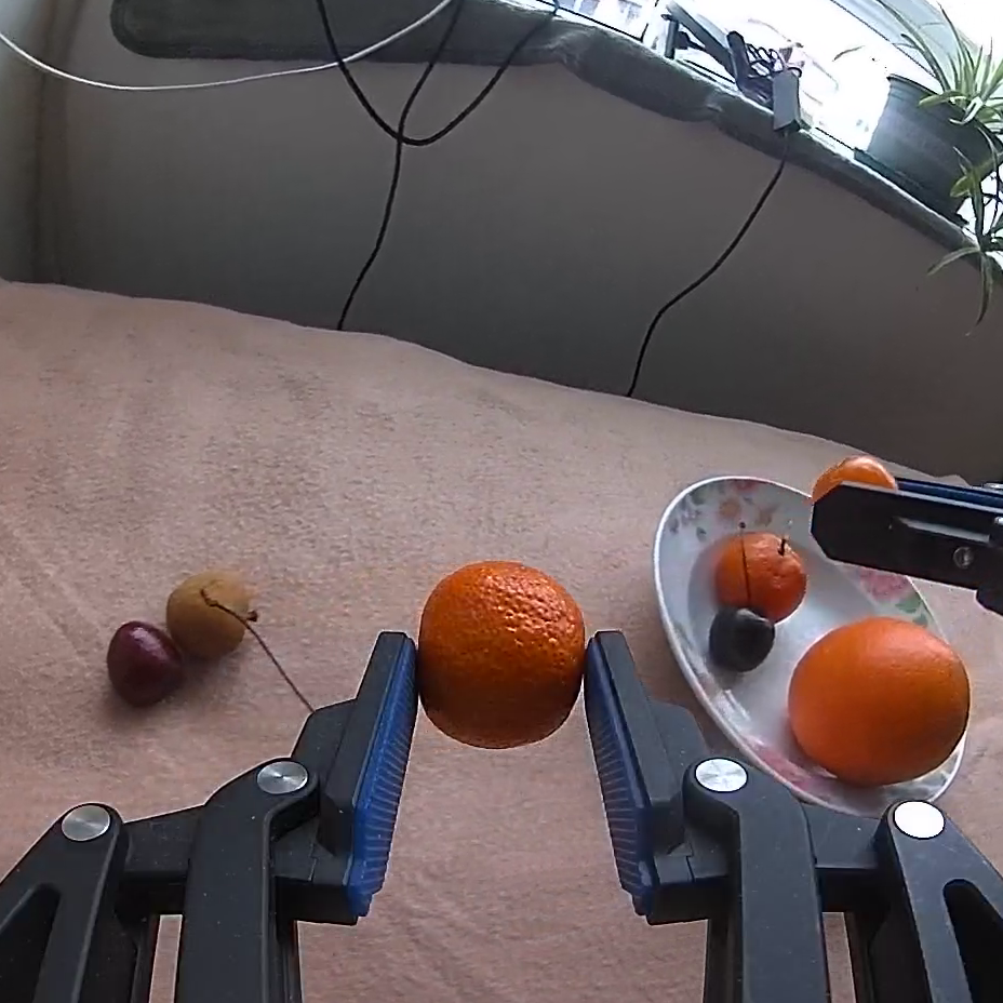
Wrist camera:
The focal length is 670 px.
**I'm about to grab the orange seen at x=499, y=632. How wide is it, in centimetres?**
I'd estimate 3.0 centimetres.

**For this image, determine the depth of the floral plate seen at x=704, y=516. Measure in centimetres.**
Roughly 29.2 centimetres from the viewpoint.

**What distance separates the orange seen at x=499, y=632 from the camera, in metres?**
I'd say 0.114 metres.

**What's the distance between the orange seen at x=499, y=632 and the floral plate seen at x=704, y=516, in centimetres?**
About 20.1 centimetres apart.

